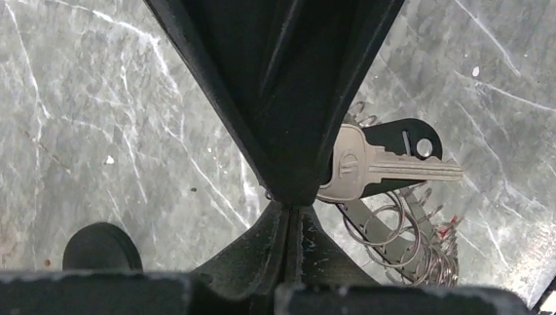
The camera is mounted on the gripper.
**Tell me the distance from the viewpoint to the point at (x=174, y=310). Measure in inches.**
~1.3in.

**Taking depth into account, what's the distance between the point at (x=302, y=143) and the point at (x=97, y=210) (inches)?**
~18.1in.

**Find the real distance, not the image one, between the point at (x=161, y=265) and the point at (x=250, y=290). Measure in inches.**
~17.2in.

**Tell me the distance from the viewpoint to the point at (x=97, y=210). Measure in inches.**
~20.2in.

**What's the distance to the point at (x=161, y=265) from the camera position (inches)?**
~18.8in.

**Let me know whether the point at (x=4, y=79) is farther from the camera than 10in. Reply YES or NO.**
YES.

**Guess how far the point at (x=524, y=76) is from the lens. Measure in inches.**
~12.3in.

